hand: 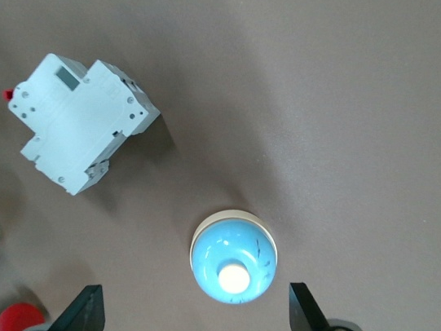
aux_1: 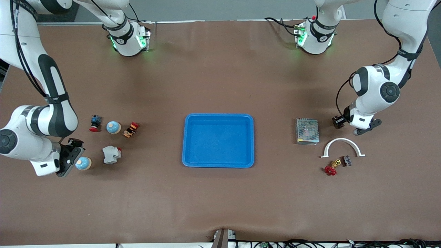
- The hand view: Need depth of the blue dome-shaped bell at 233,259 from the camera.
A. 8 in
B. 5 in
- A
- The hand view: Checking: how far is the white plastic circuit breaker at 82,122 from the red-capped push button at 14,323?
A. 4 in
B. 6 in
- B
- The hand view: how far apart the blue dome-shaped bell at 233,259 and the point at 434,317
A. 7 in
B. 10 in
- A
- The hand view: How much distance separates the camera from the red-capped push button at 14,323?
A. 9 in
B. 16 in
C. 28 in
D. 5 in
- A
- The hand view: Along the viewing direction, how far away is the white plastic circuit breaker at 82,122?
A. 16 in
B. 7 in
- B
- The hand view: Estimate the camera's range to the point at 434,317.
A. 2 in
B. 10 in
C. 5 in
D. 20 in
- B
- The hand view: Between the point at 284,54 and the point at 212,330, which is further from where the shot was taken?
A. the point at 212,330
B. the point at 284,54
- A
